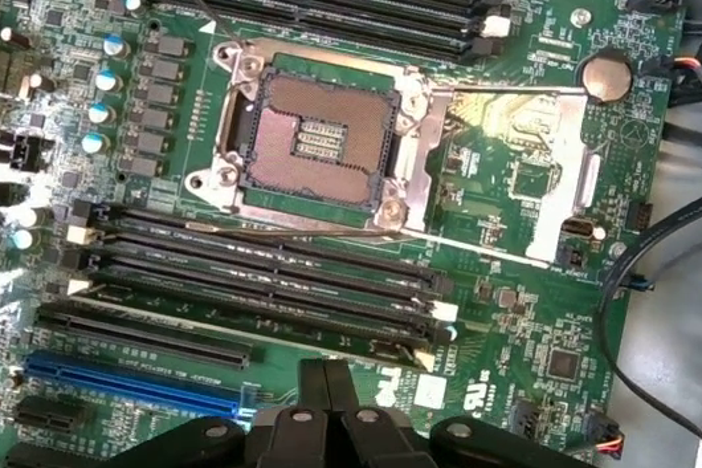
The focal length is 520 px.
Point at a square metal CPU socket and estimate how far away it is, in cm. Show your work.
Position in the image: (321, 134)
Endpoints: (254, 126), (389, 152)
Size in the image = √((389 − 254)² + (152 − 126)²) = 137 px
Real size ≈ 5.8 cm
Distance = focal length × real size / size in the image = 520 × 5.8 / 137 = 22.0 cm
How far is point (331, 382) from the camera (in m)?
0.128
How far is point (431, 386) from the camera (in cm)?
22.1
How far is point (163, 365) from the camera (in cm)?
22.3
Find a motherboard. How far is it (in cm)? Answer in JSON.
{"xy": [388, 174], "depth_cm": 22.1}
